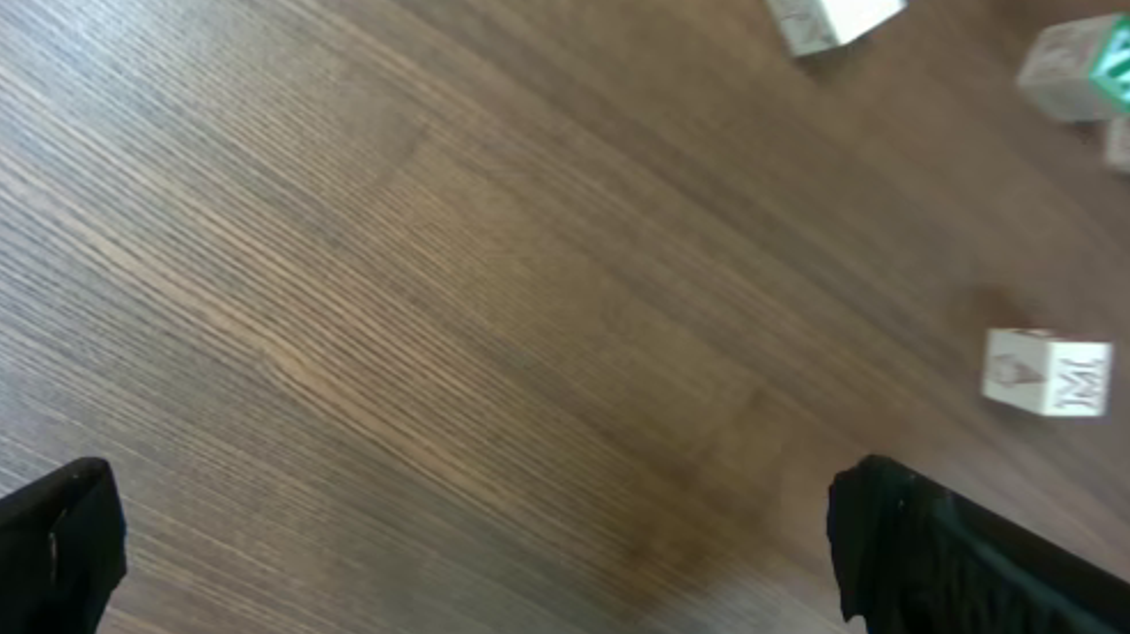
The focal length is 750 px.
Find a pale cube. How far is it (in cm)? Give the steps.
Position in the image: (1046, 377)
Edge pixels: (1042, 415), (1052, 333)
Apparent span = √((1052 - 1042)² + (415 - 333)²) = 83 px
Physical span ≈ 3.3 cm
Depth = focal length · physical span / apparent span = 750 · 3.3 / 83 = 29.8 cm
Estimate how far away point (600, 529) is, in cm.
28.6
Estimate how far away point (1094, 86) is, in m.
0.285
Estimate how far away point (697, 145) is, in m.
0.283
